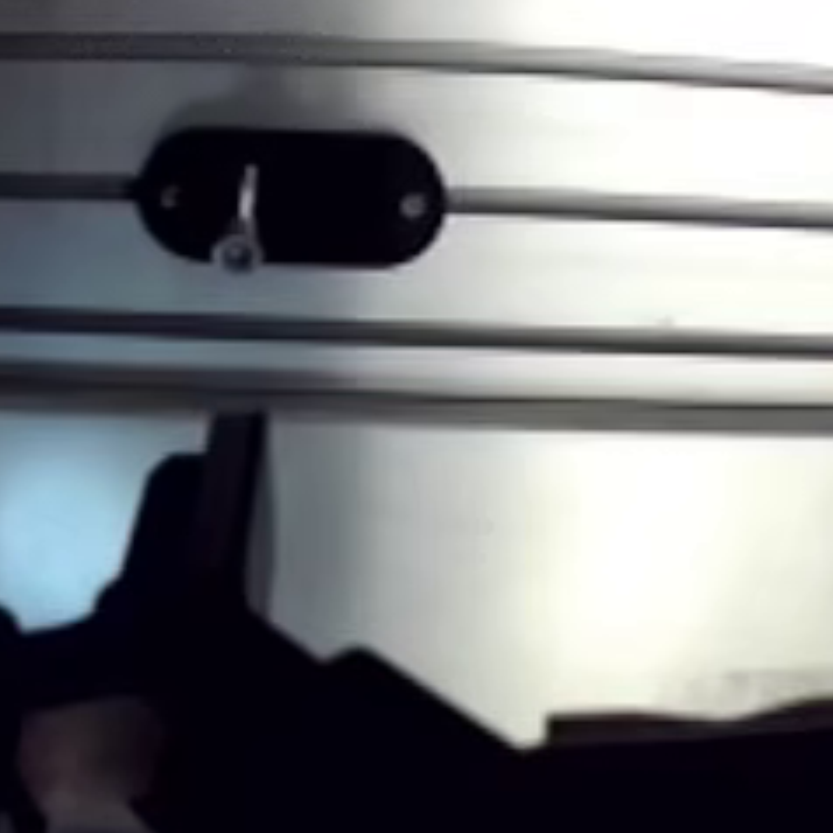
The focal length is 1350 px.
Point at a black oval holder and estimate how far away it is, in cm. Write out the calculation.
Pixel: (358, 201)
Edges: (131, 197), (446, 197)
Span in pixels = 446 - 131 = 315 px
True span ≈ 10.7 cm
Depth = focal length · true span / span in pixels = 1350 · 10.7 / 315 = 45.9 cm
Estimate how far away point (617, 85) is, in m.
0.450
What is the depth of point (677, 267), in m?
0.472
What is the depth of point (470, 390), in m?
0.488
